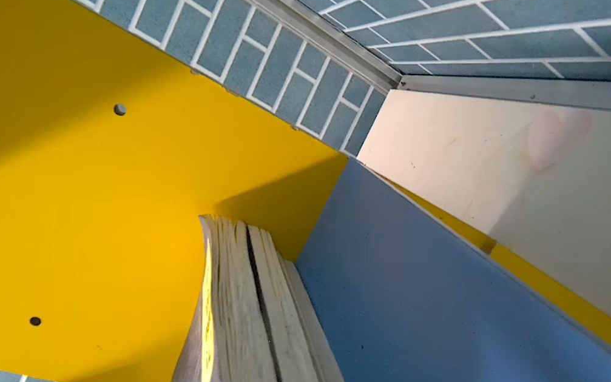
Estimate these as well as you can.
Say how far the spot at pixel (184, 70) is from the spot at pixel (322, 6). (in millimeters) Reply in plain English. Going straight from the spot at pixel (184, 70) to the spot at pixel (322, 6) covers 354 mm.
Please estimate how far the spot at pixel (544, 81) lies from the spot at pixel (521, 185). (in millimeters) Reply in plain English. The distance from the spot at pixel (544, 81) to the spot at pixel (521, 185) is 107 mm.
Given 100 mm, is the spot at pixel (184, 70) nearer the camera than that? No.
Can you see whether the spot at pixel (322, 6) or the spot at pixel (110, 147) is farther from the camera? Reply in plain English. Out of the spot at pixel (322, 6) and the spot at pixel (110, 147), the one further from the camera is the spot at pixel (322, 6).
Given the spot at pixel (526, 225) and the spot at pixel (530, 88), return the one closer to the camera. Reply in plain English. Of the spot at pixel (526, 225) and the spot at pixel (530, 88), nearest the camera position is the spot at pixel (526, 225).
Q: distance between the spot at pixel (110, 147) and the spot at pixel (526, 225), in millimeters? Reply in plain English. The straight-line distance between the spot at pixel (110, 147) and the spot at pixel (526, 225) is 284 mm.
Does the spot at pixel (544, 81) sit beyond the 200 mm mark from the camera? Yes.
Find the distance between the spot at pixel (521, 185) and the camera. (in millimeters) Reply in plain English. The camera is separated from the spot at pixel (521, 185) by 317 mm.
